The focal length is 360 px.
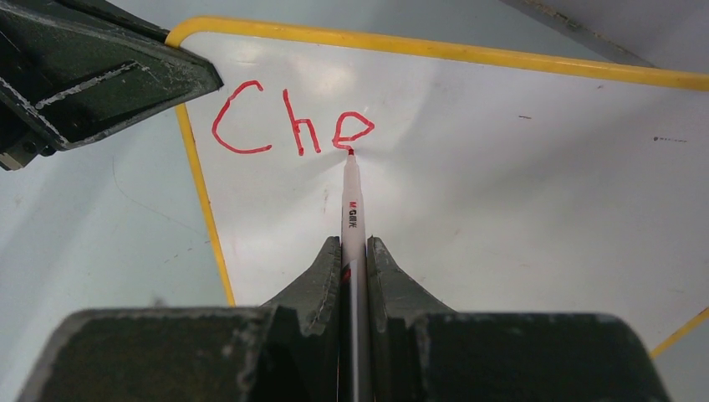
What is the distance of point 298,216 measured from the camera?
23.4 centimetres

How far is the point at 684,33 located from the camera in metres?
0.37

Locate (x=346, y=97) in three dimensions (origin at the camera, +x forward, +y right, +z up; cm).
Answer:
(17.7, -0.5, 5.2)

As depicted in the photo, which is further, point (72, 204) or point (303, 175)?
point (72, 204)

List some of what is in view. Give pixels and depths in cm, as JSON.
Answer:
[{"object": "slender white-barrelled red marker", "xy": [349, 202], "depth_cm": 16.1}]

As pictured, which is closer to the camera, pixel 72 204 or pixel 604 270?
pixel 604 270

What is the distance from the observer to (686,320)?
26.4 centimetres

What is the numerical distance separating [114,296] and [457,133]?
1.227 feet

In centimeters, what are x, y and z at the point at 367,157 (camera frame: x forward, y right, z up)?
(19.9, 0.5, 2.5)

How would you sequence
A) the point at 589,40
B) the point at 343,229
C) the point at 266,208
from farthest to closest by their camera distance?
the point at 589,40 > the point at 266,208 > the point at 343,229

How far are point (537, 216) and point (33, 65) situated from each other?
0.27 metres

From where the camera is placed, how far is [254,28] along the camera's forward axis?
0.16 m

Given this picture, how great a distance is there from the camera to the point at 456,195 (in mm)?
211

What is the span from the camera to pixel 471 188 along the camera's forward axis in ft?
0.68

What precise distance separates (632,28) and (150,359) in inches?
20.58

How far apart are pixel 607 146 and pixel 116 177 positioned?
0.43 metres

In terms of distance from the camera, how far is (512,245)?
23.2 centimetres

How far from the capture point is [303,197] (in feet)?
0.73
